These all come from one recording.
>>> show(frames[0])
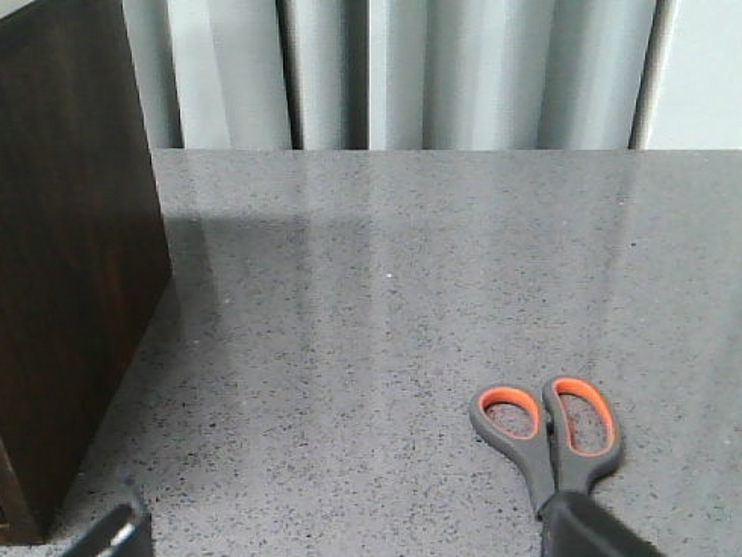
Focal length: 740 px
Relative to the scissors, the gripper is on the left.
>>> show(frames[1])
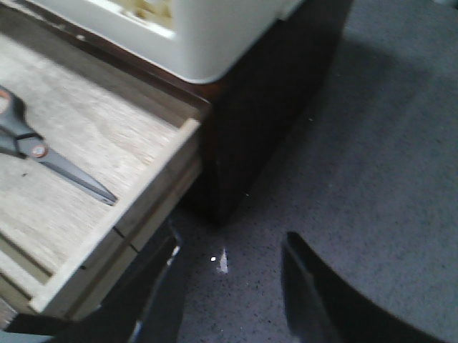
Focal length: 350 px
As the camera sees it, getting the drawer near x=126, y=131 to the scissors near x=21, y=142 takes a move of 8.0 cm to the left, 1.0 cm down and 0.9 cm back.
